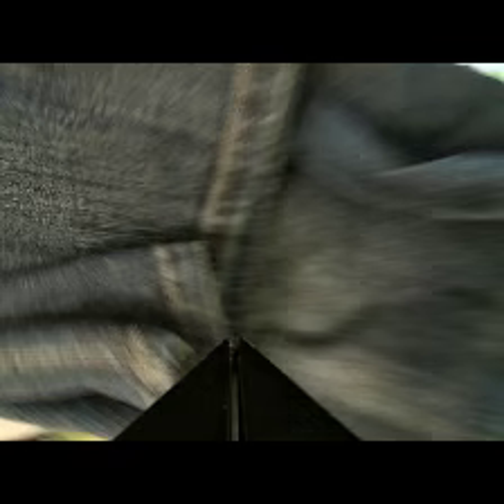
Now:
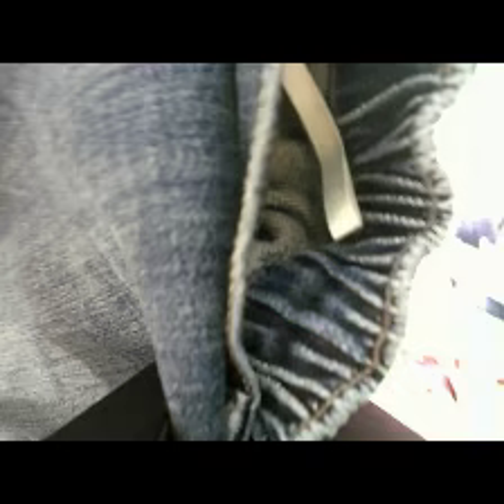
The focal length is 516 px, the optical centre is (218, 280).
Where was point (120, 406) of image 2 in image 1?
on the gripper
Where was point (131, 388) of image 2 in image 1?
on the gripper
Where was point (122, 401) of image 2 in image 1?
on the gripper
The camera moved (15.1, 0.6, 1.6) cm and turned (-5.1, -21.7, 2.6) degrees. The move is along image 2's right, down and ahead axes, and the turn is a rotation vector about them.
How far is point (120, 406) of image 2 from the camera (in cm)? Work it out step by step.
Same point in image 1: it moves with the camera, so can't triangulate
Depth ≈ 11.3 cm
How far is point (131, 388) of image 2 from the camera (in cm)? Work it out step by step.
Same point in image 1: it moves with the camera, so can't triangulate
Depth ≈ 12.2 cm
